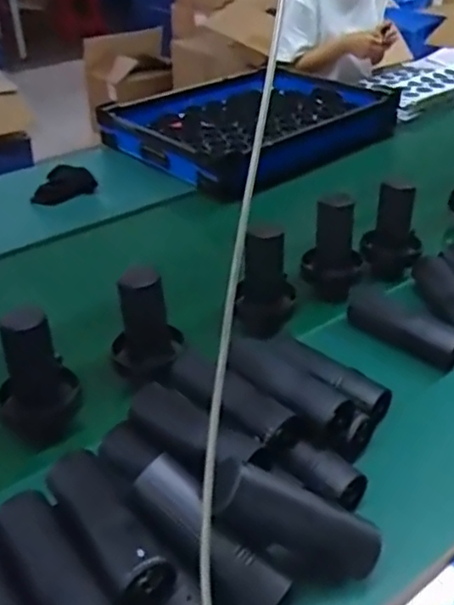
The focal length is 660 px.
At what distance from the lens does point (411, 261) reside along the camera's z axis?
3.541ft

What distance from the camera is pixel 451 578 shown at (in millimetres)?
679

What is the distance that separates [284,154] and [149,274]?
2.643 feet

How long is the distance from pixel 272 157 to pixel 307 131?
11.1cm

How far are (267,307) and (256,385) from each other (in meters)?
0.272

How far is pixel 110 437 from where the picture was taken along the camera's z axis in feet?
2.444

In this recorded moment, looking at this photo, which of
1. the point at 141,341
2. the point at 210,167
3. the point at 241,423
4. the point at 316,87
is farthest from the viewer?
the point at 316,87

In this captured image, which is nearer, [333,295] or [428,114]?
[333,295]

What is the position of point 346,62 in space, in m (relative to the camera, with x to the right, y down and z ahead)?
(0.378, -0.759, 2.050)

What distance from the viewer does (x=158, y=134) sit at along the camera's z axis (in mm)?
1580

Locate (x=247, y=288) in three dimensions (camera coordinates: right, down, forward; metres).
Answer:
(0.030, -0.021, 0.985)

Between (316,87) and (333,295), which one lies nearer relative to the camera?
(333,295)

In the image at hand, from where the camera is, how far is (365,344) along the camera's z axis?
0.973 meters

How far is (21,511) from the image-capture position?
24.70 inches

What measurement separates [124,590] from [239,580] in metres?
0.112

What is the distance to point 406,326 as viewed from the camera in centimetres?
91.7

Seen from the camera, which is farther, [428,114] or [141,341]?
[428,114]

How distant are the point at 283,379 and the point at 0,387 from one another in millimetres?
364

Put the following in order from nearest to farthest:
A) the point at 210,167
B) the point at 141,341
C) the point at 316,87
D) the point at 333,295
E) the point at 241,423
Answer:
the point at 241,423 < the point at 141,341 < the point at 333,295 < the point at 210,167 < the point at 316,87

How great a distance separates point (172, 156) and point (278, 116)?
0.382 meters

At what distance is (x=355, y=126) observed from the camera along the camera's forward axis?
1649 millimetres

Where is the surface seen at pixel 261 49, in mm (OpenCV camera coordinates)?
(141, -1022, 2616)

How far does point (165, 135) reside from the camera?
158.6cm
